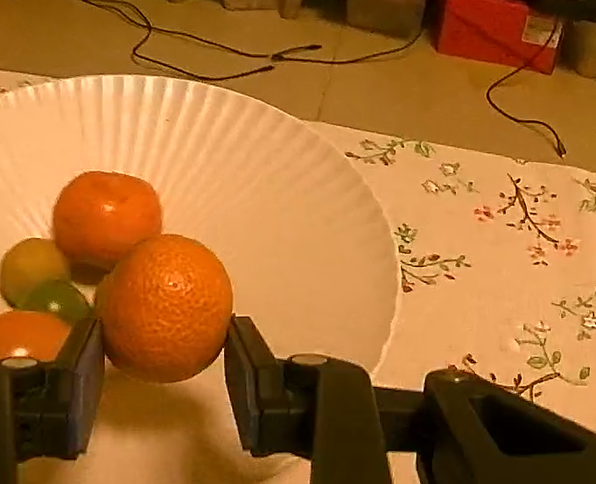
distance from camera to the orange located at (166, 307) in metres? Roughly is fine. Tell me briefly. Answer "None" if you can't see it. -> Estimated at 0.14 metres.
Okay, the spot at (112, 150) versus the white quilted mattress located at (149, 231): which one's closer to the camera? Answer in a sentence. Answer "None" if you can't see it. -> None
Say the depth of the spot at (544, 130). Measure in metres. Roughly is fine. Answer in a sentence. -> The camera is 0.98 metres from the spot at (544, 130).
